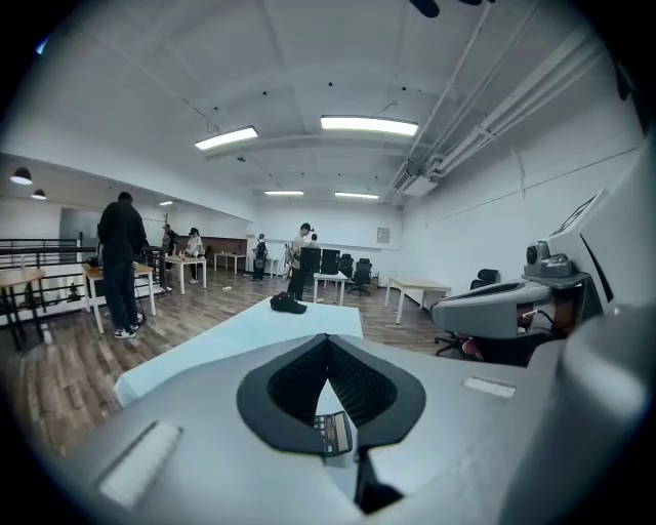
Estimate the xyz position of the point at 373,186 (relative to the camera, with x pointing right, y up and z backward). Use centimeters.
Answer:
(145.1, 220.1, -427.1)

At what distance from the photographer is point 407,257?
448.6 centimetres

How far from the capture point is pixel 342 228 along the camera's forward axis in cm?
537.8

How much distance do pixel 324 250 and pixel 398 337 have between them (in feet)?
6.252

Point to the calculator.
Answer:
[333,435]

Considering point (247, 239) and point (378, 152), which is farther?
point (247, 239)

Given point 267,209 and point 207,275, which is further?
point 267,209

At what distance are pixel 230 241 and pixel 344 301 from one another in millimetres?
5291

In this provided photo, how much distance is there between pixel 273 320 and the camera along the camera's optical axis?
87.5 centimetres

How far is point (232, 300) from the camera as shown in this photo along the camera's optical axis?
2.873 metres

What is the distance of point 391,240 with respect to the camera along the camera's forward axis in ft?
17.139

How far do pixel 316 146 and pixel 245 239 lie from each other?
4.605m

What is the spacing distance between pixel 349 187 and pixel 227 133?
364.0cm

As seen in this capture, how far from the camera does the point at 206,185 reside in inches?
125.88

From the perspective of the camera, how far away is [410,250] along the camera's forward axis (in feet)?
14.142

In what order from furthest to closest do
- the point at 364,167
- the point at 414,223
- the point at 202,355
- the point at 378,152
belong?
the point at 414,223 > the point at 364,167 > the point at 378,152 > the point at 202,355

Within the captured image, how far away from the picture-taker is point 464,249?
205.2 cm

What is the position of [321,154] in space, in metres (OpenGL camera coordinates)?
(-0.090, 2.397, -3.123)
